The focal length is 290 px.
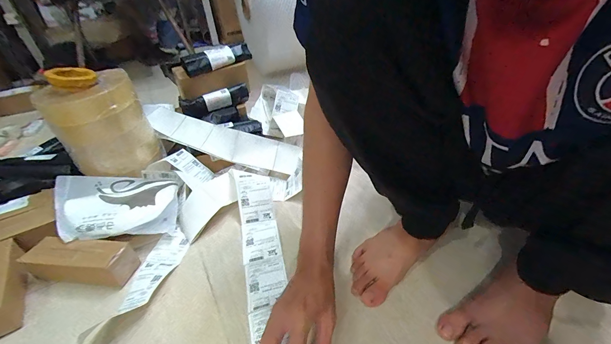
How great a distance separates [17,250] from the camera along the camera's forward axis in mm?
590

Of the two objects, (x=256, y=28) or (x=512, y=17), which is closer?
(x=512, y=17)

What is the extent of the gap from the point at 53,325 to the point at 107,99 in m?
0.433

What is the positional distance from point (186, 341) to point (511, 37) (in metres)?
0.561

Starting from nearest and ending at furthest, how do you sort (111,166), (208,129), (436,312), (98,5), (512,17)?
(512,17) → (436,312) → (111,166) → (208,129) → (98,5)

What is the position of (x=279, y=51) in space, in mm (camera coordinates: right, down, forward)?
(-105, -485, 1178)

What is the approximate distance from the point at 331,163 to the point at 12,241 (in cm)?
67.6

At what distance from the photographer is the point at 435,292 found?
1.646ft

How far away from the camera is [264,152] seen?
2.403 feet

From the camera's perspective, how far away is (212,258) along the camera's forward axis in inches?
23.72

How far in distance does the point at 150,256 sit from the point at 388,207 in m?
0.520

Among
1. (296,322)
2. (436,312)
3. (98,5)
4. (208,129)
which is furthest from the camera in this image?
(98,5)

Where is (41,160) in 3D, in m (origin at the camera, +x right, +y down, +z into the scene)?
(-0.701, -0.029, 0.778)

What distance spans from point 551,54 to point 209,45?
2.024 metres

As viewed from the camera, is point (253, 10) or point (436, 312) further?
point (253, 10)

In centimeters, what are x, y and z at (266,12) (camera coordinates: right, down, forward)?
(-14.1, -57.9, 106.4)

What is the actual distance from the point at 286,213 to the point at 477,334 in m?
0.422

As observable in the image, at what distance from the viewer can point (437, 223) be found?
49.0 cm

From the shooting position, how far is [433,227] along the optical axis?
489 millimetres

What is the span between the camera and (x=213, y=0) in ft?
5.587

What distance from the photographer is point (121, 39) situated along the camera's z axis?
1.728 meters

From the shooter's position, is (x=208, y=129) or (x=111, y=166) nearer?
(x=111, y=166)

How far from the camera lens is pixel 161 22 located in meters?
1.569
